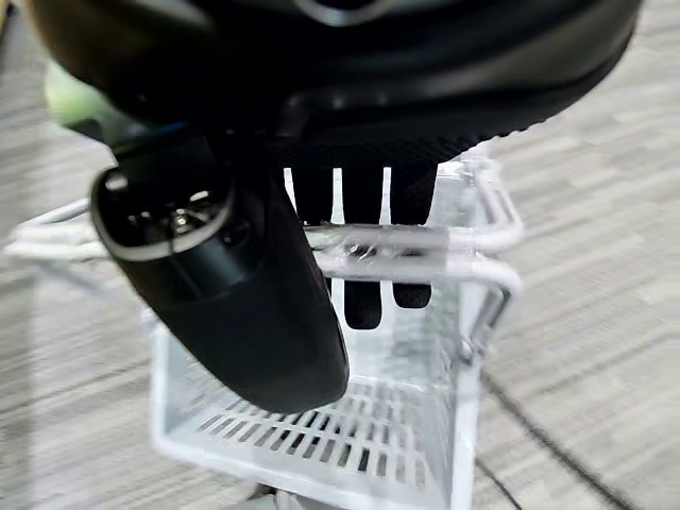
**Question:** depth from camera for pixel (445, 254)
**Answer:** The camera is 10.1 centimetres from pixel (445, 254).

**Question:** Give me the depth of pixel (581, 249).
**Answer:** That's 72.0 centimetres.

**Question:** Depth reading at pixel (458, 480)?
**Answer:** 22.5 centimetres.

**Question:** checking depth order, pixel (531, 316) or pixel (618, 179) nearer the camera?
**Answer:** Pixel (531, 316) sits closer.

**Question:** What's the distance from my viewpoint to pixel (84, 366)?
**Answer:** Its depth is about 67.2 centimetres.

